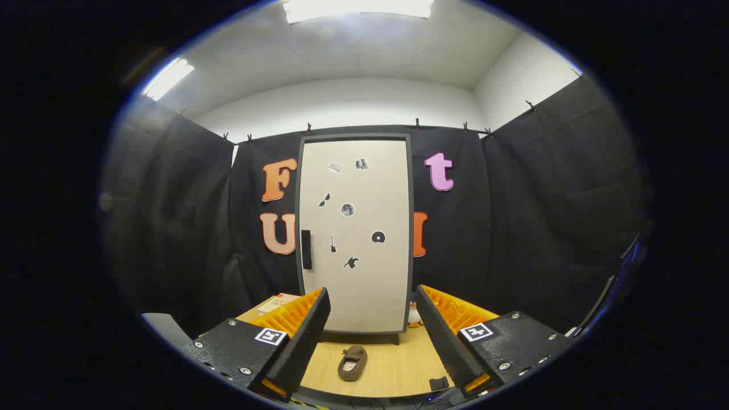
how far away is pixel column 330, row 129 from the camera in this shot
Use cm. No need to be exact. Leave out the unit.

118

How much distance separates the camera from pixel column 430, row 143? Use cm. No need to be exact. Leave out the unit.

118

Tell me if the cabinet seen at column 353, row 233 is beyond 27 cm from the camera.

yes

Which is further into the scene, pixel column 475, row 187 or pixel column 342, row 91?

pixel column 342, row 91

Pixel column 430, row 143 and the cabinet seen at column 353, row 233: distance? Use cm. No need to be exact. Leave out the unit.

100

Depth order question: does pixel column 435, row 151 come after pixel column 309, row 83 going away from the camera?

no

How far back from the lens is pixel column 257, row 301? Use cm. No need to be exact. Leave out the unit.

101

